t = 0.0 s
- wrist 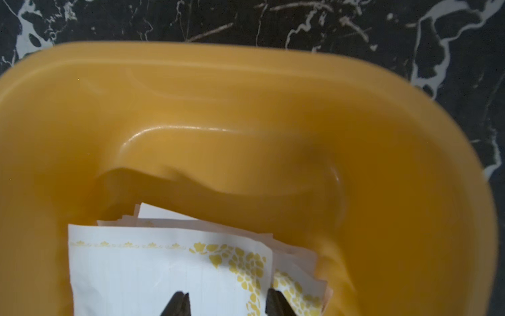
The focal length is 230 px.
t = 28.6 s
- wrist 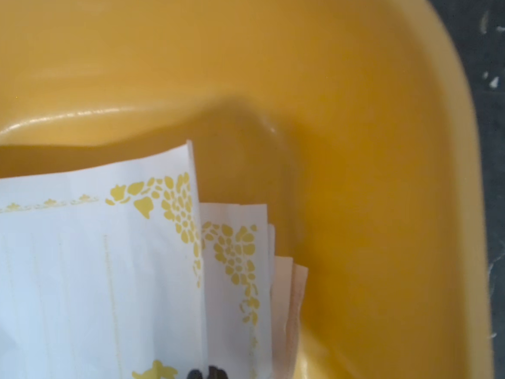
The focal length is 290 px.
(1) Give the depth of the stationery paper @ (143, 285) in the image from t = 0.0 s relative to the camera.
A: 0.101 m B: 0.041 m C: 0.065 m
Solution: A
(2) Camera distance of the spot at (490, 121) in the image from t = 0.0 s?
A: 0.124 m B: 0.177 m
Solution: A
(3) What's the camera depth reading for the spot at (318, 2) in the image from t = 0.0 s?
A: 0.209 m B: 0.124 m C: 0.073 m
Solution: B
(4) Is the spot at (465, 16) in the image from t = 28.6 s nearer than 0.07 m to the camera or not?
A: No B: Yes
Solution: A
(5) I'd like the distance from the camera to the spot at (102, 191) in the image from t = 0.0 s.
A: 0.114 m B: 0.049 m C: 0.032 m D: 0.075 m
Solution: A
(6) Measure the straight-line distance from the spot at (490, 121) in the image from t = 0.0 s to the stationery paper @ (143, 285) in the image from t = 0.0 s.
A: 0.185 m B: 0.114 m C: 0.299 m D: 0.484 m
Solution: A
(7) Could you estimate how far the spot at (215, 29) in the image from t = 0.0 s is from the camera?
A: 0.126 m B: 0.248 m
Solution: A
